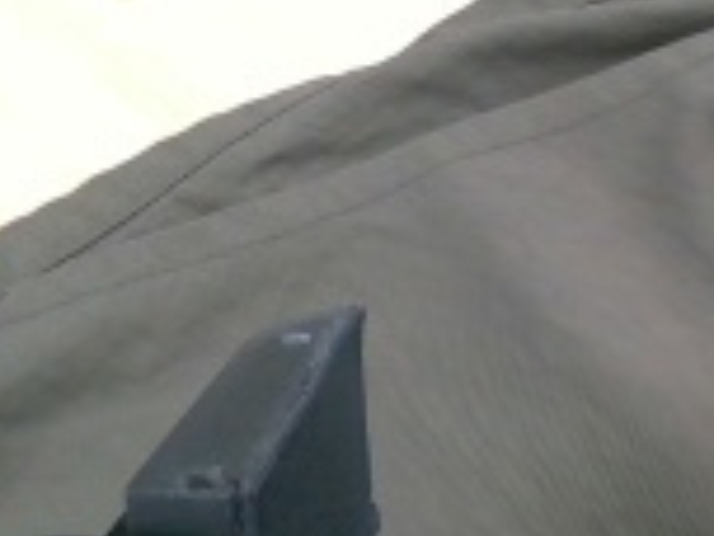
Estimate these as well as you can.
Estimate, in the real 3D scene, the distance from point (617, 176) to the fabric at (697, 181). Measure in millimetres. Format: JSON
Answer: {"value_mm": 14}
Quick one: depth of point (110, 260)? Measure in millimetres. Format: JSON
Answer: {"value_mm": 192}
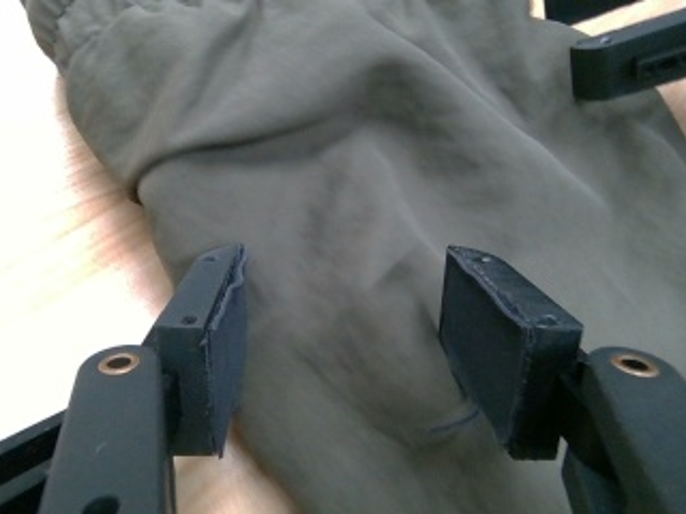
Estimate, in the real 3D scene, the distance from the cloth at (354, 138) to point (389, 465). Measure in millimetres. Format: JSON
Answer: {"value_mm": 98}
Quick one: depth of the cloth at (354, 138)? Measure in millimetres. Format: JSON
Answer: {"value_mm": 150}
